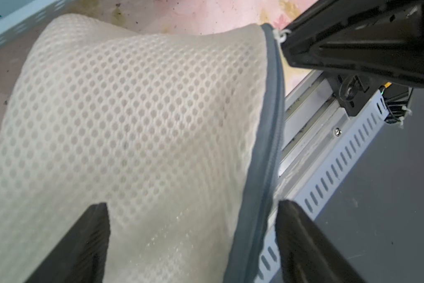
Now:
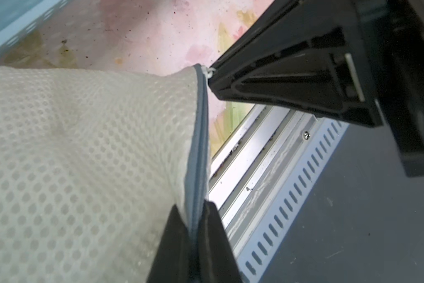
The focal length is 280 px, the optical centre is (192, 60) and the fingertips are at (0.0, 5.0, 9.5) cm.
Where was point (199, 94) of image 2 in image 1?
[270, 57]
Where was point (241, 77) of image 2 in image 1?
[321, 41]
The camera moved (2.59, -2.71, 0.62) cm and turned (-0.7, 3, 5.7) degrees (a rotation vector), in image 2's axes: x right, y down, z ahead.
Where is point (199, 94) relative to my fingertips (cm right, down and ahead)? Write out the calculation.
In image 1: (270, 57)
Lens distortion: small
Without the rotation = (270, 57) rotated by (0.7, -3, -5.7) degrees = (254, 47)
Parallax in x = 254 - 199 = 55 px
Pixels from centre = 254 - 192 = 62 px
Depth = (focal length * move right - pixels from centre * move ahead) / parallax = (280 * 2.59 - 62 * 0.62) / 55 = (725.2 - 38.44) / 55 = 686.76 / 55 = 12.5 cm
Right of the camera = (x - centre x) * depth / focal length = (199 - 192) * 12.5 / 280 = 0.3 cm
Down from the camera = (y - centre y) * depth / focal length = (94 - 60) * 12.5 / 280 = 1.5 cm
From the fingertips = (right, down, depth) - fingertips = (0.3, 1.5, 12.5) - (0.0, 5.0, 9.5) = (0.3, -3.5, 3.0) cm
Is that point where the fingertips would close? no
